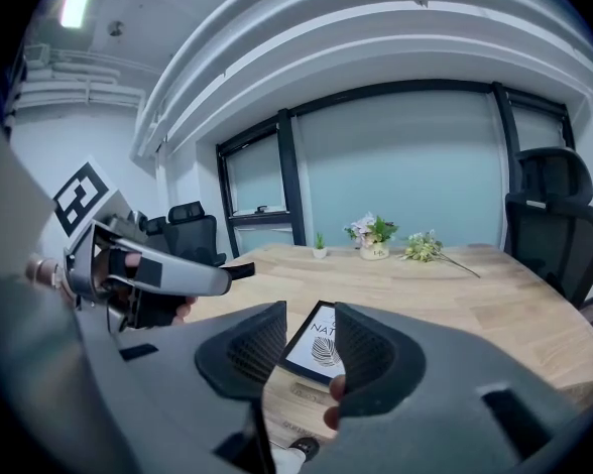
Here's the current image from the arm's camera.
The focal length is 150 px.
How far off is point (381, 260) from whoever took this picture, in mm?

573

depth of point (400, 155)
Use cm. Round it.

80

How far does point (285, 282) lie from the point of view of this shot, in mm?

543

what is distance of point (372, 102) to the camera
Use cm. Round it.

77

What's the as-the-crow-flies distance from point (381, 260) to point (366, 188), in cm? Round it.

63

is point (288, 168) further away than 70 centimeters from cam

yes

